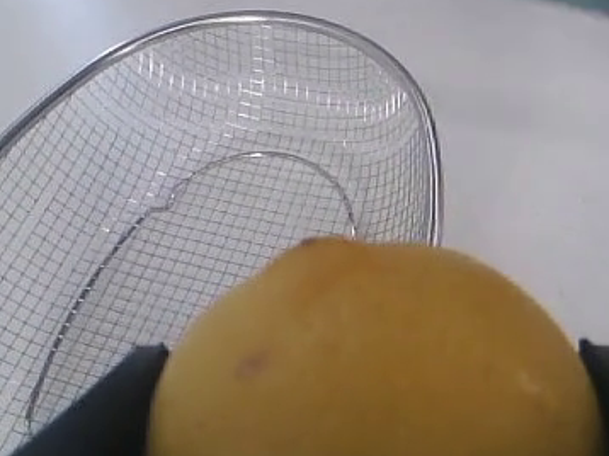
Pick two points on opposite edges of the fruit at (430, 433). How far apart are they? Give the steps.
Physical span ≈ 5.1 cm
Opposite edges: (150, 433), (599, 433)
Apparent span = 599 − 150 = 449 px
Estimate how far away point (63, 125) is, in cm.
40.5
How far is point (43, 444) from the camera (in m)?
0.088
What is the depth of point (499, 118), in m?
0.455
